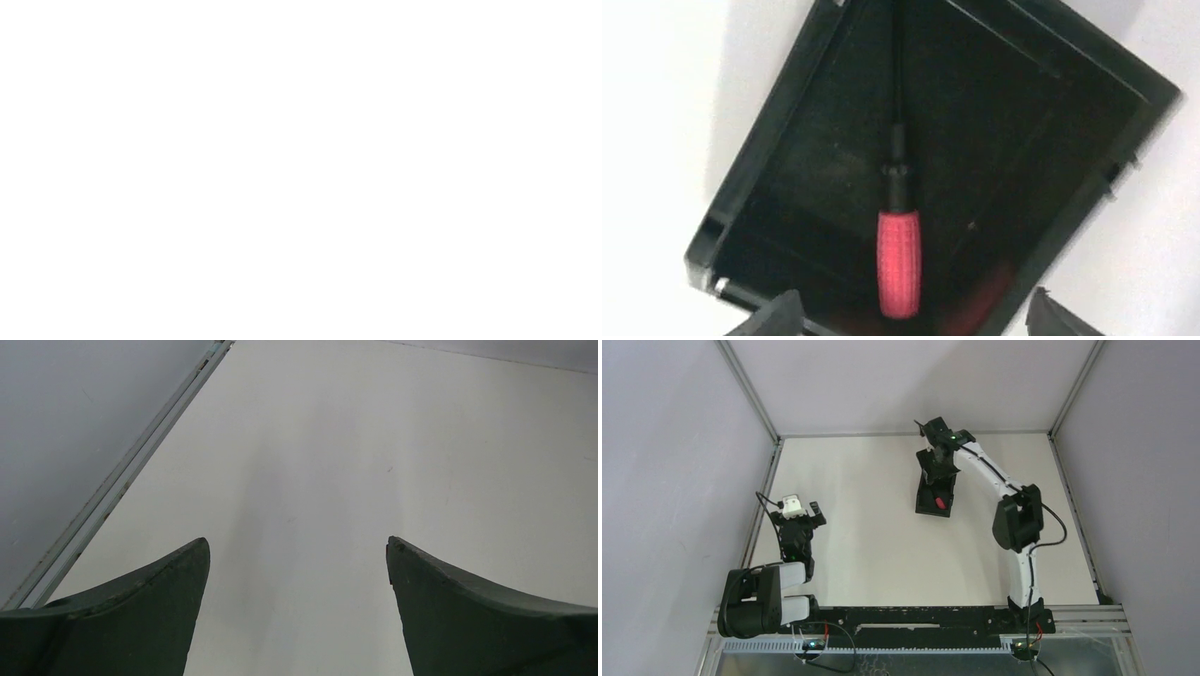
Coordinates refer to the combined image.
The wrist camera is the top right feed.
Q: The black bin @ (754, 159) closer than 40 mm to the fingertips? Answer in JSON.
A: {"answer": false}
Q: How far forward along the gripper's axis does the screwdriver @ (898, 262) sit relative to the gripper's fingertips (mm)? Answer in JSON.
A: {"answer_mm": 70}
